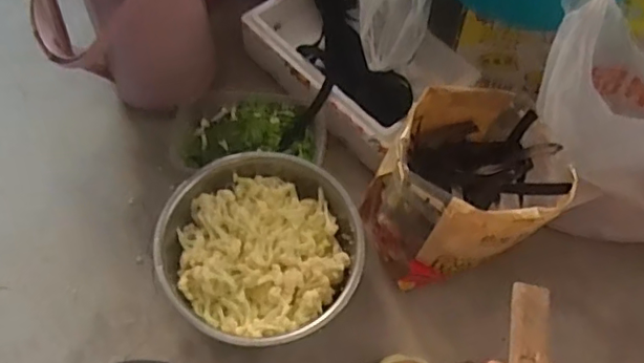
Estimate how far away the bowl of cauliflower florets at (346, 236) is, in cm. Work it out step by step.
Endpoints: (153, 248), (364, 248)
Real span ≈ 26.2 cm
Span in the image = 364 - 153 = 211 px
Focal length ≈ 640 px
Depth = focal length * real span / span in the image = 640 * 26.2 / 211 = 79.5 cm
